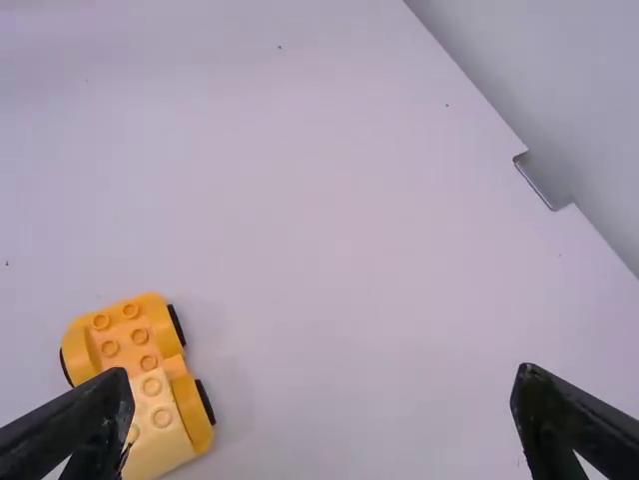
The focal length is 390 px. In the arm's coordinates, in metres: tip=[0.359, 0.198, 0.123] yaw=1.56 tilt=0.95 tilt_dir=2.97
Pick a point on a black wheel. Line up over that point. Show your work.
Black wheel: pixel (172, 310)
Spot straight below the gripper: (266, 424)
Gap right in the image ≈ -0.063 m
Gap up in the image ≈ 0.060 m
Image right, in the arm's axes = (cos(yaw), sin(yaw)) = (cos(1.56), sin(1.56)) = (0.011, 1.000)
Image up, in the arm's axes = (-sin(yaw), cos(yaw)) = (-1.000, 0.011)
Move = gap right · image right + gap up · image up = -0.063 · (0.011, 1.000) + 0.060 · (-1.000, 0.011) = (-0.061, -0.062) m
Target = tip + move = (0.359, 0.198) + (-0.061, -0.062) = (0.298, 0.136) m
Distance to move = √((-0.061)² + (-0.062)²) = 0.087 m
Already lined up (within 0.02 m)? 0.087 ≥ 0.02, so no
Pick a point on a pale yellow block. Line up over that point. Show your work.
Pale yellow block: pixel (163, 447)
Spot straight below the gripper: (266, 424)
Gap right in the image ≈ -0.053 m
Gap up in the image ≈ -0.013 m
Image right, in the arm's axes = (cos(yaw), sin(yaw)) = (cos(1.56), sin(1.56)) = (0.011, 1.000)
Image up, in the arm's axes = (-sin(yaw), cos(yaw)) = (-1.000, 0.011)
Move = gap right · image right + gap up · image up = -0.053 · (0.011, 1.000) + (-0.013) · (-1.000, 0.011) = (0.012, -0.053) m
Target = tip + move = (0.359, 0.198) + (0.012, -0.053) = (0.371, 0.145) m
Distance to move = √(0.012² + (-0.053)²) = 0.054 m
Already lined up (within 0.02 m)? 0.054 ≥ 0.02, so no
